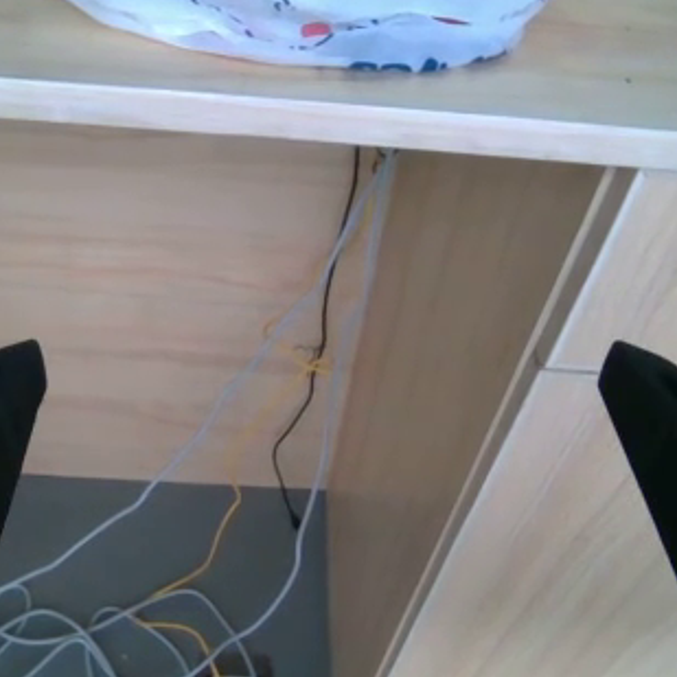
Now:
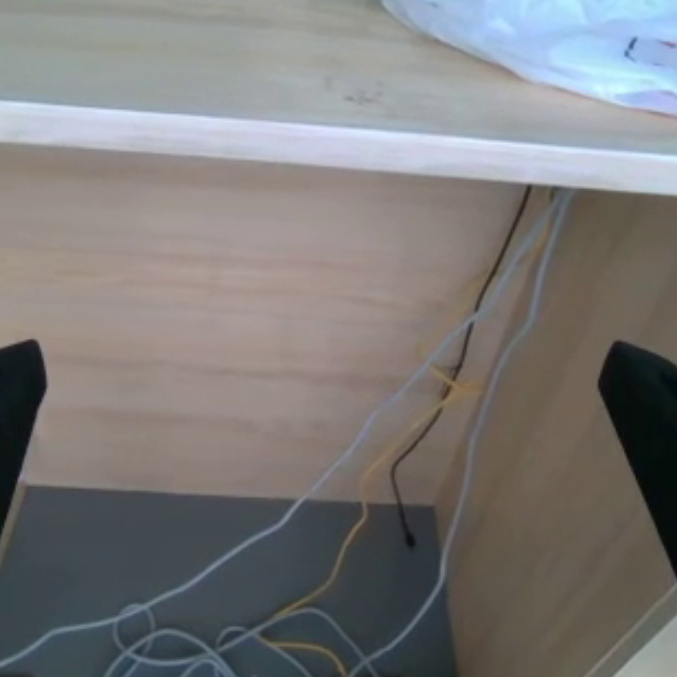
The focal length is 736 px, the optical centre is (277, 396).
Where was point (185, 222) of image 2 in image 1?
[25, 199]
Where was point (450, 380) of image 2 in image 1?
[315, 360]
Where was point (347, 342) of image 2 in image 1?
[207, 322]
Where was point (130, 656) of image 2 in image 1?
[1, 635]
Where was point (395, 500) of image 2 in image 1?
[277, 483]
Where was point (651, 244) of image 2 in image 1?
[434, 213]
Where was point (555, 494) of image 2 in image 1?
[380, 469]
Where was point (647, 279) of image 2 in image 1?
[431, 248]
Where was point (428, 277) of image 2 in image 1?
[275, 254]
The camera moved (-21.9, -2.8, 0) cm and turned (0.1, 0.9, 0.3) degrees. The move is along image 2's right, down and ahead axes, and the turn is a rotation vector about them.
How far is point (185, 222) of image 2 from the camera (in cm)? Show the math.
Match in image 1: (25, 199)
Lens distortion: small
With the camera's turn undone = (25, 199) rotated by (-0.1, -0.9, -0.3) degrees = (11, 201)
Shift in x = 11 - 185 = -174 px
Pixels from centre = 11 - 277 = -266 px
Depth = (focal length * move right - pixels from centre * move ahead) / shift = (736 * (-21.9) - (-266) * 0) / (-174) = (-16118.4 - 0) / (-174) = -16118.4 / (-174) = 92.6 cm
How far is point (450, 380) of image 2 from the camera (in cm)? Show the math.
Match in image 1: (315, 360)
Lens distortion: small
With the camera's turn undone = (315, 360) rotated by (-0.1, -0.9, -0.3) degrees = (303, 361)
Shift in x = 303 - 450 = -147 px
Pixels from centre = 303 - 277 = 26 px
Depth = (focal length * move right - pixels from centre * move ahead) / shift = (736 * (-21.9) - 26 * 0) / (-147) = (-16118.4 - 0) / (-147) = -16118.4 / (-147) = 109.6 cm
